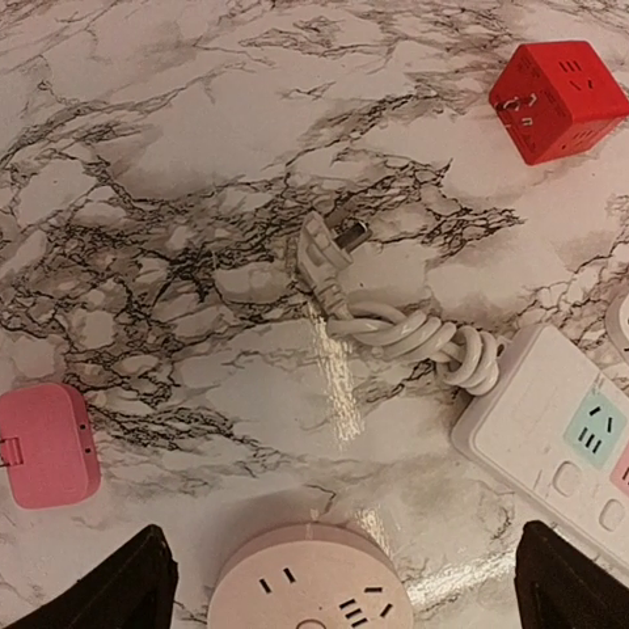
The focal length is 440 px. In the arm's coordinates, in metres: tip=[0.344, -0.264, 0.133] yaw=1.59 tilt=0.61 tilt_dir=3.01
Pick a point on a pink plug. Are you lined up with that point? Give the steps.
Pink plug: pixel (43, 446)
Going straight down, the gripper lands at: (318, 471)
Gap right in the picture ≈ -0.144 m
Gap up in the picture ≈ 0.008 m
Picture right, in the arm's axes = (cos(yaw), sin(yaw)) = (cos(1.59), sin(1.59)) = (-0.019, 1.000)
Picture up, in the arm's axes = (-sin(yaw), cos(yaw)) = (-1.000, -0.019)
Move = gap right × picture right + gap up × picture up = -0.144 × (-0.019, 1.000) + 0.008 × (-1.000, -0.019) = (-0.005, -0.144) m
Target = tip + move = (0.344, -0.264) + (-0.005, -0.144) = (0.339, -0.408) m
Distance to move = √((-0.005)² + (-0.144)²) = 0.144 m
Lined up (within 0.02 m)? 0.144 ≥ 0.02, so no
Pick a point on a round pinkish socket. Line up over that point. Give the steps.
Round pinkish socket: pixel (305, 585)
Going straight down, the gripper lands at: (318, 471)
Gap right in the picture ≈ -0.008 m
Gap up in the picture ≈ -0.051 m
Picture right, in the arm's axes = (cos(yaw), sin(yaw)) = (cos(1.59), sin(1.59)) = (-0.019, 1.000)
Picture up, in the arm's axes = (-sin(yaw), cos(yaw)) = (-1.000, -0.019)
Move = gap right × picture right + gap up × picture up = -0.008 × (-0.019, 1.000) + (-0.051) × (-1.000, -0.019) = (0.051, -0.007) m
Target = tip + move = (0.344, -0.264) + (0.051, -0.007) = (0.395, -0.271) m
Distance to move = √(0.051² + (-0.007)²) = 0.051 m
Lined up to begin with (within 0.02 m)? 0.051 ≥ 0.02, so no
